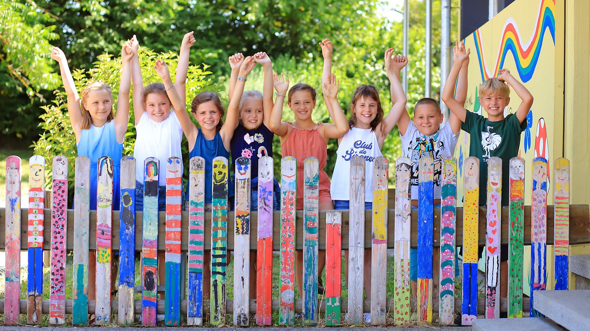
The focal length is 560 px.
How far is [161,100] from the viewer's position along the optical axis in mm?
4031

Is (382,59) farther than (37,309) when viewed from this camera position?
Yes

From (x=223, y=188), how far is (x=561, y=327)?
2067 millimetres

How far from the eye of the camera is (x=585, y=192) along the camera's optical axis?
12.4 ft

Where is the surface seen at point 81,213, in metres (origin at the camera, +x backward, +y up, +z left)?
(-3.40, -0.30, 1.31)

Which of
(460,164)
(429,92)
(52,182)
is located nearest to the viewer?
(52,182)

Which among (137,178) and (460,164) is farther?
(460,164)

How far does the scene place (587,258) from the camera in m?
3.45

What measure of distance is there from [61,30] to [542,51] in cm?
1819

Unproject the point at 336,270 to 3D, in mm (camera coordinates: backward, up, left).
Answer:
(-3451, -651, -257)

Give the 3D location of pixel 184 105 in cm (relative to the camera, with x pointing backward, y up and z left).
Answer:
(-403, 44, 80)

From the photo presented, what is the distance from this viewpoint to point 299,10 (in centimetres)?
2069

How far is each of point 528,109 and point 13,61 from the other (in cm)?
1271

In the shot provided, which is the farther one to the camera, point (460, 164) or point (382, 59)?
point (382, 59)

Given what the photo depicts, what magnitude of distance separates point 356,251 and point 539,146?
6.23 feet

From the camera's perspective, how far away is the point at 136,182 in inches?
149

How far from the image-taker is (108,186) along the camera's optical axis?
338 centimetres

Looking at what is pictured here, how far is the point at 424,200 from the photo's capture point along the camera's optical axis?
3.42 m

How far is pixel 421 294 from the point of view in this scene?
3.49 m

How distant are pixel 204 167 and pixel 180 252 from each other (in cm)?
55

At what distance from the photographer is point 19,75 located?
45.7 feet

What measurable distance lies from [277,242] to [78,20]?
58.1 ft

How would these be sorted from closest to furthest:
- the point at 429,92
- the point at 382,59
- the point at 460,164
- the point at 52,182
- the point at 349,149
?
the point at 52,182 < the point at 349,149 < the point at 460,164 < the point at 429,92 < the point at 382,59
